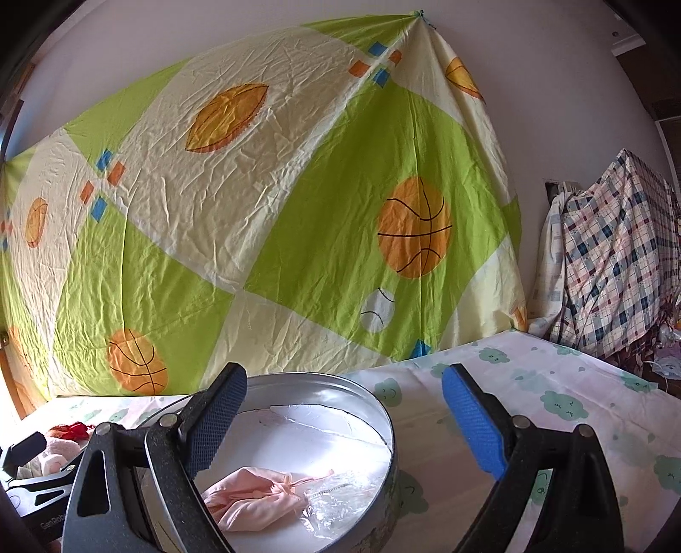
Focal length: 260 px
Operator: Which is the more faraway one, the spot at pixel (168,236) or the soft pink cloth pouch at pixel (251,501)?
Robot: spot at pixel (168,236)
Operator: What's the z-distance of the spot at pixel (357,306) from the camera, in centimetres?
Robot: 41.6
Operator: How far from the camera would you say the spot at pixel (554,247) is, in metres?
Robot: 0.400
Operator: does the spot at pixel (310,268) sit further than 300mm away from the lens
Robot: yes
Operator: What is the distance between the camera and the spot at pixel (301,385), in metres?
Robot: 0.307
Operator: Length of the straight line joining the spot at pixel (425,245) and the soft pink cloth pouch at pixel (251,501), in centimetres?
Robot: 41.3
